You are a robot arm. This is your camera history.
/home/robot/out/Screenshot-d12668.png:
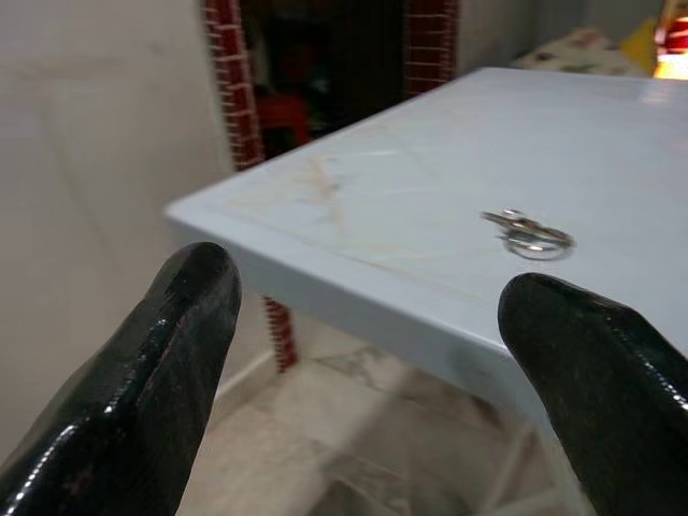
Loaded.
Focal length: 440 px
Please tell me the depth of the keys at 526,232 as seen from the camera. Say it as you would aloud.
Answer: Thirty-two centimetres.
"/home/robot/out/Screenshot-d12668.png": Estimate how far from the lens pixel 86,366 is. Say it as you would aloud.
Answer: Six centimetres.
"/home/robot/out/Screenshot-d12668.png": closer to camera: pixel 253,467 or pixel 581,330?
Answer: Pixel 581,330.
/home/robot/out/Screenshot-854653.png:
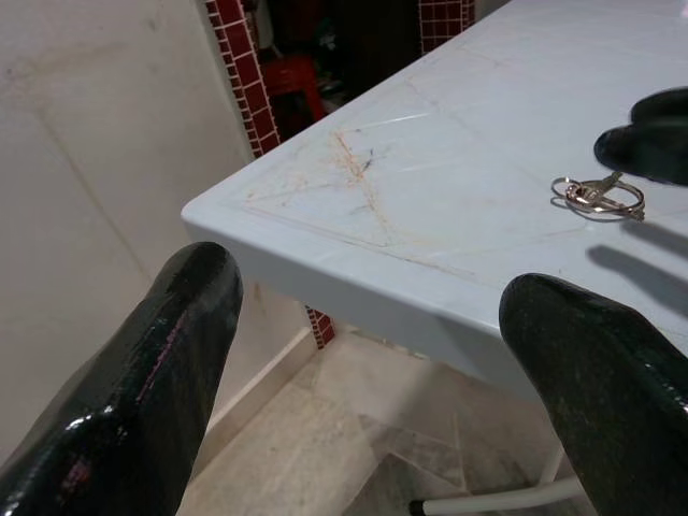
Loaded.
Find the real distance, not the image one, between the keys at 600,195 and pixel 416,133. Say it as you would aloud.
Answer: Seventeen centimetres.
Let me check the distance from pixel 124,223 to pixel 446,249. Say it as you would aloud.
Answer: Sixty-one centimetres.
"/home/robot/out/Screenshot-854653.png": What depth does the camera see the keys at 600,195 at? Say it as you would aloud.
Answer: Twenty-seven centimetres.
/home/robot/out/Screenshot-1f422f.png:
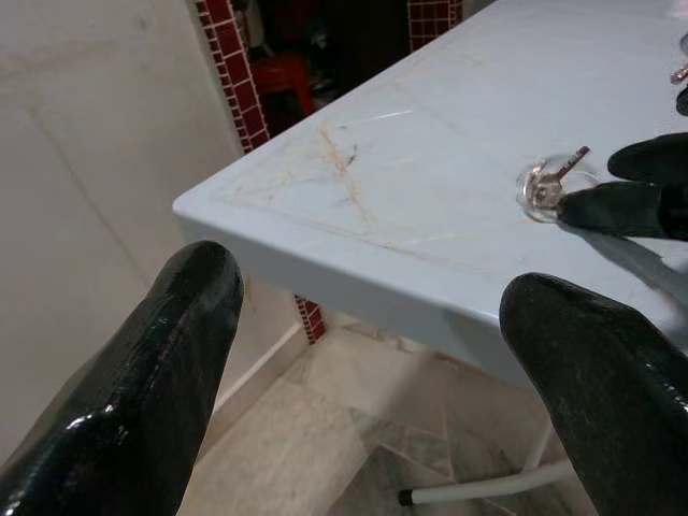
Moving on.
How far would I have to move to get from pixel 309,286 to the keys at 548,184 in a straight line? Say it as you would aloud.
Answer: Seventeen centimetres.
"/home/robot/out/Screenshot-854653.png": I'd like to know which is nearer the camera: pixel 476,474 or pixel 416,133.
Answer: Pixel 416,133.
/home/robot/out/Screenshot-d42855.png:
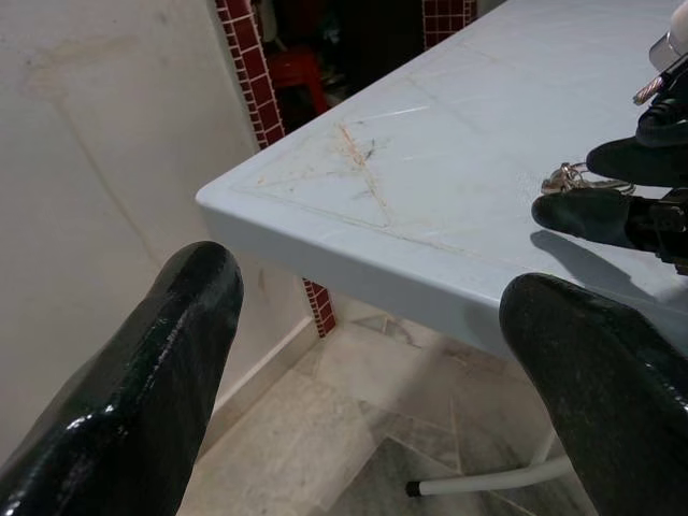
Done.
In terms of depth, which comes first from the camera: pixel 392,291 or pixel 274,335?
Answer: Pixel 392,291.
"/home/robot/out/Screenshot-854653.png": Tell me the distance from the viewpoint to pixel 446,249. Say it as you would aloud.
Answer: Twenty-five centimetres.
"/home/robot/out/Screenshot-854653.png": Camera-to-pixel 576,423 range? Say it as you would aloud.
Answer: Eight centimetres.
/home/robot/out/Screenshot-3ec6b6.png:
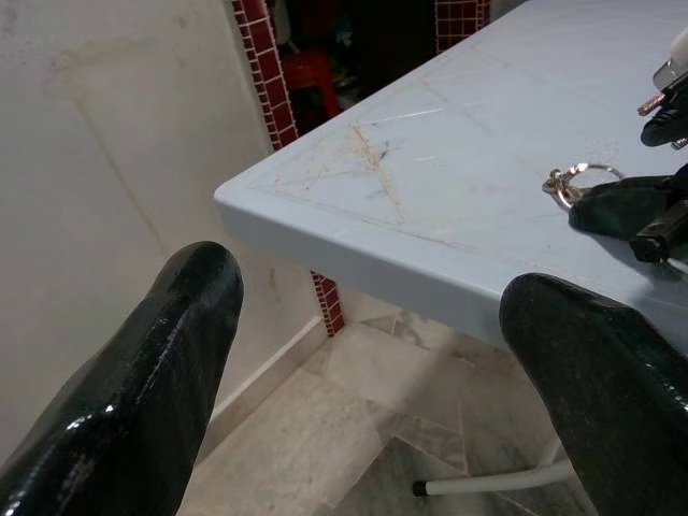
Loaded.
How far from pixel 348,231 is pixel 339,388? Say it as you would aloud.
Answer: Eighty-one centimetres.
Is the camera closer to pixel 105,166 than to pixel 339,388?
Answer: Yes.
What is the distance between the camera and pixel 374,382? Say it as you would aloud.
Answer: One hundred four centimetres.
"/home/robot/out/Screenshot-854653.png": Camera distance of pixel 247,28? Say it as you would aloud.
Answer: Seventy-five centimetres.
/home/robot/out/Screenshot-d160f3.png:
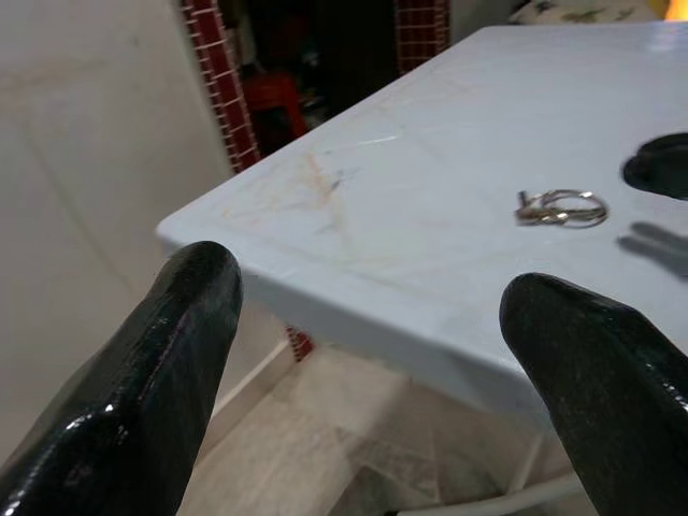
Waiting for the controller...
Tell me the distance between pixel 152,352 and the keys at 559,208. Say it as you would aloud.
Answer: Thirty centimetres.
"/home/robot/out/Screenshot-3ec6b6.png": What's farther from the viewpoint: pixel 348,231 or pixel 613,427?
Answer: Pixel 348,231.
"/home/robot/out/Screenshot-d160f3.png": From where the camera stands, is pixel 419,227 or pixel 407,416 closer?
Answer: Pixel 419,227.
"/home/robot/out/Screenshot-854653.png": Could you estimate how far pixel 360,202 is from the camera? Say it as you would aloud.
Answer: Thirty-two centimetres.
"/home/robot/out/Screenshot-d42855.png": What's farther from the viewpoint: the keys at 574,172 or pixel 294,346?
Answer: Pixel 294,346.
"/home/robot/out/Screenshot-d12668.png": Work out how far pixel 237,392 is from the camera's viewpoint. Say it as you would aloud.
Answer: One hundred five centimetres.
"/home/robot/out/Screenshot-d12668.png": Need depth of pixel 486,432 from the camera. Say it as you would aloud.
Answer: Ninety-five centimetres.
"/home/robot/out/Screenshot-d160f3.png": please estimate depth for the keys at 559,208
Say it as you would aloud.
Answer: Thirty centimetres.
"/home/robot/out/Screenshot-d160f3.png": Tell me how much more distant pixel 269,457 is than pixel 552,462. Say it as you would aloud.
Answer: Fifteen centimetres.
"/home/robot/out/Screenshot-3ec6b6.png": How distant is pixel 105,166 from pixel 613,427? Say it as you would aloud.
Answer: Seventy-five centimetres.
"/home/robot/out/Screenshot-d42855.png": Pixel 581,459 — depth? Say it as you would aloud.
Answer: Eight centimetres.
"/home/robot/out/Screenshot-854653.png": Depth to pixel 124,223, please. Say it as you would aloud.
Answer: Seventy centimetres.
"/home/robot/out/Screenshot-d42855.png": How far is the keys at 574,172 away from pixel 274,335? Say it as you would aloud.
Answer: Eighty-six centimetres.
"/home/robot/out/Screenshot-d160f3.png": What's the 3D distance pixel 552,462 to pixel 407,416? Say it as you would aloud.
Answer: Thirty centimetres.
